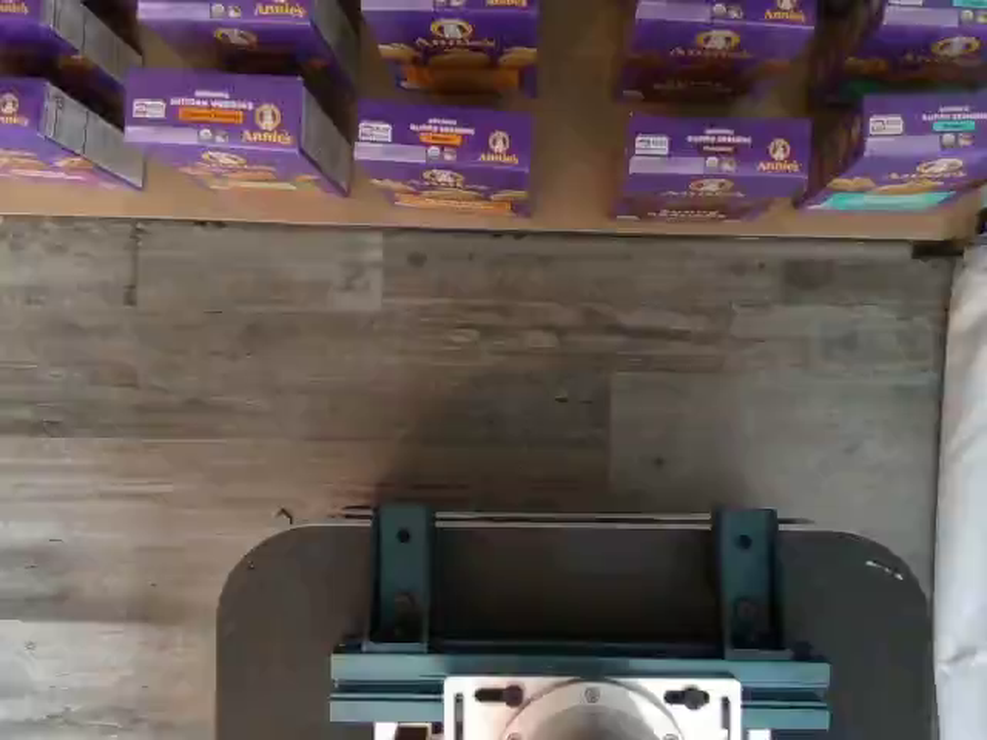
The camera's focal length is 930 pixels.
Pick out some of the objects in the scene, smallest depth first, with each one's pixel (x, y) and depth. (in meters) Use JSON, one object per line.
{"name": "purple snack box", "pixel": [921, 151], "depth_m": 0.723}
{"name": "purple snack box", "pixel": [677, 170], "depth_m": 0.727}
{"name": "purple snack box", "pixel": [423, 156], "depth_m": 0.733}
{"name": "purple snack box", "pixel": [222, 130], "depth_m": 0.734}
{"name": "purple snack box", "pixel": [895, 42], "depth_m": 0.756}
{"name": "purple snack box", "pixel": [47, 134], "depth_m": 0.762}
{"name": "purple snack box", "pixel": [677, 48], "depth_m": 0.780}
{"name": "purple snack box", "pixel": [449, 47], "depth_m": 0.805}

